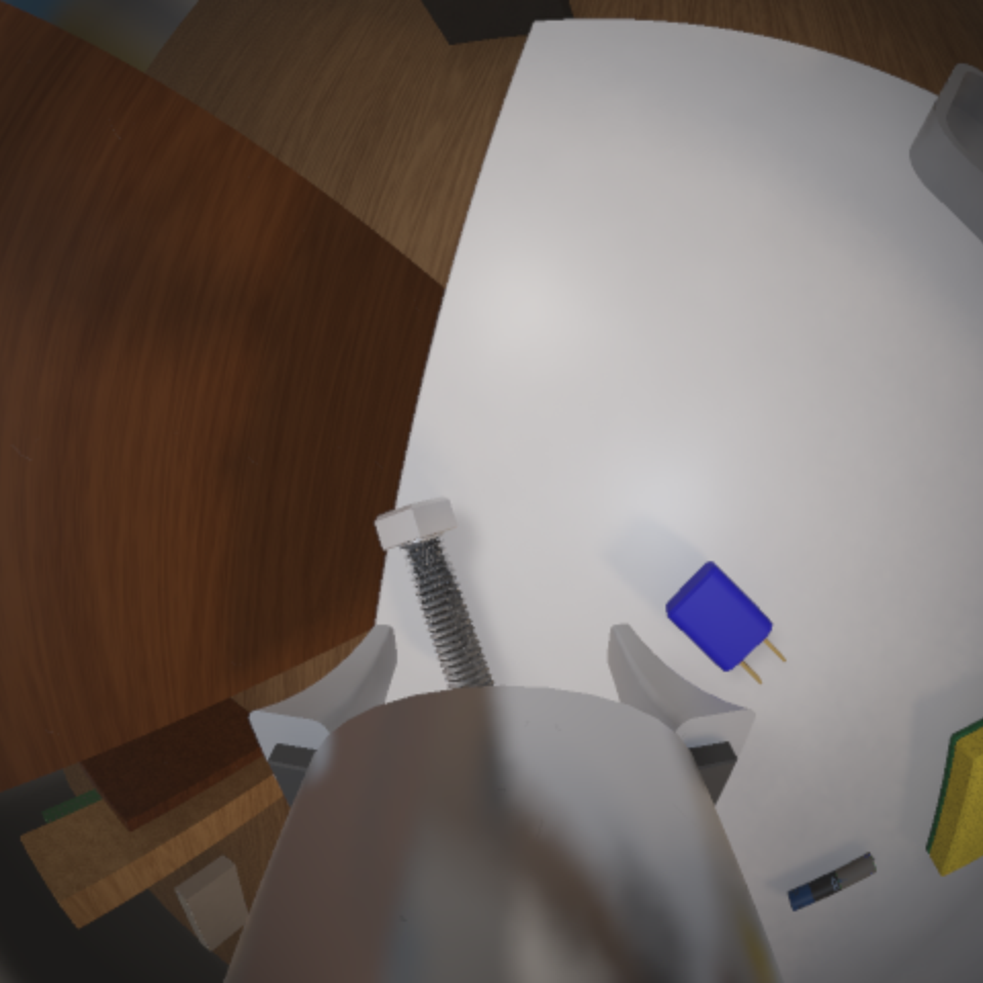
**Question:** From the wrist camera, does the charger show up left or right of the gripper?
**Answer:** The charger? right.

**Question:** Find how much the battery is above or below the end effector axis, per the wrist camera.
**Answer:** 15.2 cm down.

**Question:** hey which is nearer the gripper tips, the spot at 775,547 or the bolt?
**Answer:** Pretty sure it's the bolt.

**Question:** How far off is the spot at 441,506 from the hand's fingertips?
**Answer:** That's about 6.7 cm.

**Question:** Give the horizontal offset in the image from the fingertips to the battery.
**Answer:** Should be 17.1 cm right.

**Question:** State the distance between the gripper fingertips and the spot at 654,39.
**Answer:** approx 31.4 cm

